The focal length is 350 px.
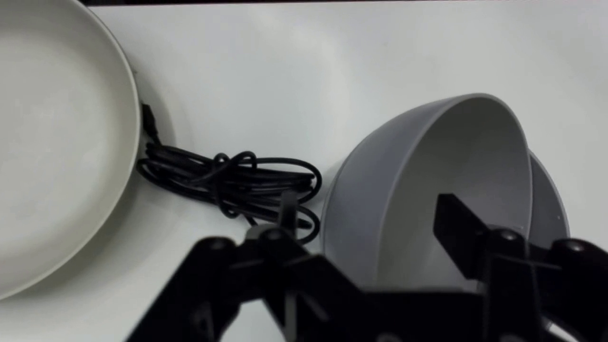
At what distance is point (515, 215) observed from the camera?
25.2 cm

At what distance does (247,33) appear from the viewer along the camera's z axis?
0.990 ft

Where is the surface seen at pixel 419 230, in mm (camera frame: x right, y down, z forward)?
(92, 47, 281)

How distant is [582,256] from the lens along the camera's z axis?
0.353 ft

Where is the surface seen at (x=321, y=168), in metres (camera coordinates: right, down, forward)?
(0.013, -0.003, 0.292)

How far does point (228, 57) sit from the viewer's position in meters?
0.297

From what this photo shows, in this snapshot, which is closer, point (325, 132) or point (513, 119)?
point (513, 119)

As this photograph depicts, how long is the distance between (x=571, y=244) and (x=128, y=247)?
10.59 inches

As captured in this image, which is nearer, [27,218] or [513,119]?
[513,119]

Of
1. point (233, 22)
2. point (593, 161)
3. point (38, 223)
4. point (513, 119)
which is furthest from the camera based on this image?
point (593, 161)

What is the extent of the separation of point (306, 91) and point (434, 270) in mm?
180

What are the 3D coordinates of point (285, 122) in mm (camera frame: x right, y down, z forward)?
(-17, -42, 294)

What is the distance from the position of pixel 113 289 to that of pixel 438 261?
248mm

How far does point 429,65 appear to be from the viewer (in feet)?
1.037

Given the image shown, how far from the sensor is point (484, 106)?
0.204 metres

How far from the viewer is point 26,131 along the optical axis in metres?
0.261

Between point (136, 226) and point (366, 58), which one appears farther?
point (366, 58)

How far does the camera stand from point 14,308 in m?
0.249

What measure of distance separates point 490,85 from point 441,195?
213 mm

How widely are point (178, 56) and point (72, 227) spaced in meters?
0.154

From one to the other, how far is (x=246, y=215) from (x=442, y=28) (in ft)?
0.807

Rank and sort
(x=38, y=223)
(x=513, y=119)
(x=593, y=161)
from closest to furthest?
(x=513, y=119)
(x=38, y=223)
(x=593, y=161)

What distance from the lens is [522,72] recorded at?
0.326m
